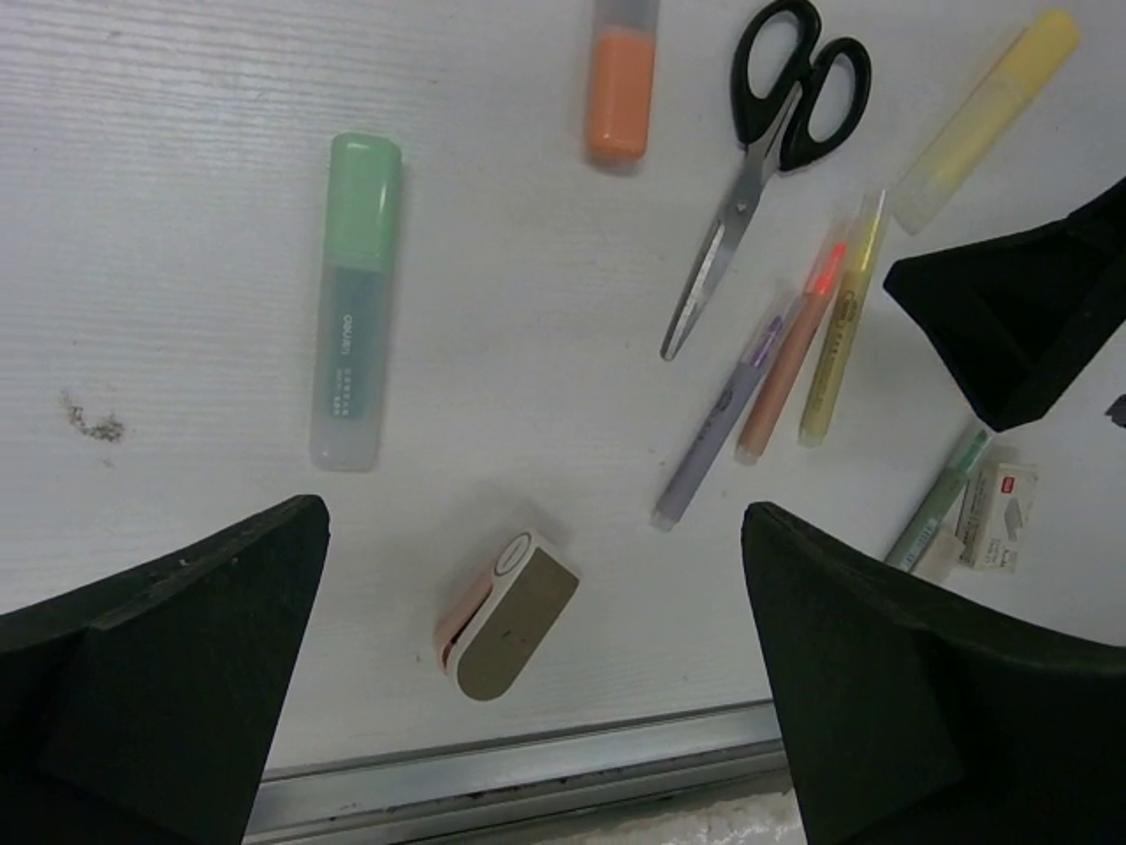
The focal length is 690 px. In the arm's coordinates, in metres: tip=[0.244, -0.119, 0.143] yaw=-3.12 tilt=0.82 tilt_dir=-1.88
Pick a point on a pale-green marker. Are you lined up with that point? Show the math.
Pale-green marker: at (359, 298)
Where the gripper would land if it went straight down: (432, 438)
Error right in the image ≈ -0.028 m
Error up in the image ≈ 0.052 m
Image right, in the arm's axes = (cos(yaw), sin(yaw)) = (cos(-3.12), sin(-3.12)) = (-1.000, -0.022)
Image up, in the arm's axes = (-sin(yaw), cos(yaw)) = (0.022, -1.000)
Move = error right × image right + error up × image up = -0.028 × (-1.000, -0.022) + 0.052 × (0.022, -1.000) = (0.029, -0.051) m
Goal = tip + move = (0.244, -0.119) + (0.029, -0.051) = (0.273, -0.170) m
Length of the move = √(0.029² + (-0.051)²) = 0.059 m
Lined up (within 0.02 m)? 0.059 ≥ 0.02, so no
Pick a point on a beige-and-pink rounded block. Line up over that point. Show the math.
Beige-and-pink rounded block: at (505, 613)
Where the gripper would land if it went straight down: (432, 438)
Error right in the image ≈ 0.021 m
Error up in the image ≈ -0.062 m
Image right, in the arm's axes = (cos(yaw), sin(yaw)) = (cos(-3.12), sin(-3.12)) = (-1.000, -0.022)
Image up, in the arm's axes = (-sin(yaw), cos(yaw)) = (0.022, -1.000)
Move = error right × image right + error up × image up = 0.021 × (-1.000, -0.022) + (-0.062) × (0.022, -1.000) = (-0.022, 0.062) m
Goal = tip + move = (0.244, -0.119) + (-0.022, 0.062) = (0.222, -0.057) m
Length of the move = √((-0.022)² + 0.062²) = 0.066 m
Lined up before the move (within 0.02 m)? 0.066 ≥ 0.02, so no
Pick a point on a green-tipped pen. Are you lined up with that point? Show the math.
Green-tipped pen: at (936, 502)
Where the gripper would land if it went straight down: (432, 438)
Error right in the image ≈ 0.251 m
Error up in the image ≈ -0.040 m
Image right, in the arm's axes = (cos(yaw), sin(yaw)) = (cos(-3.12), sin(-3.12)) = (-1.000, -0.022)
Image up, in the arm's axes = (-sin(yaw), cos(yaw)) = (0.022, -1.000)
Move = error right × image right + error up × image up = 0.251 × (-1.000, -0.022) + (-0.040) × (0.022, -1.000) = (-0.252, 0.034) m
Goal = tip + move = (0.244, -0.119) + (-0.252, 0.034) = (-0.008, -0.085) m
Length of the move = √((-0.252)² + 0.034²) = 0.254 m
Lined up (within 0.02 m)? 0.254 ≥ 0.02, so no
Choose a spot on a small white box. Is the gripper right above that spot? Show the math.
Small white box: at (1000, 516)
Where the gripper would land if it went straight down: (432, 438)
Error right in the image ≈ 0.289 m
Error up in the image ≈ -0.049 m
Image right, in the arm's axes = (cos(yaw), sin(yaw)) = (cos(-3.12), sin(-3.12)) = (-1.000, -0.022)
Image up, in the arm's axes = (-sin(yaw), cos(yaw)) = (0.022, -1.000)
Move = error right × image right + error up × image up = 0.289 × (-1.000, -0.022) + (-0.049) × (0.022, -1.000) = (-0.290, 0.043) m
Goal = tip + move = (0.244, -0.119) + (-0.290, 0.043) = (-0.046, -0.076) m
Length of the move = √((-0.290)² + 0.043²) = 0.293 m
Lined up (within 0.02 m)? 0.293 ≥ 0.02, so no
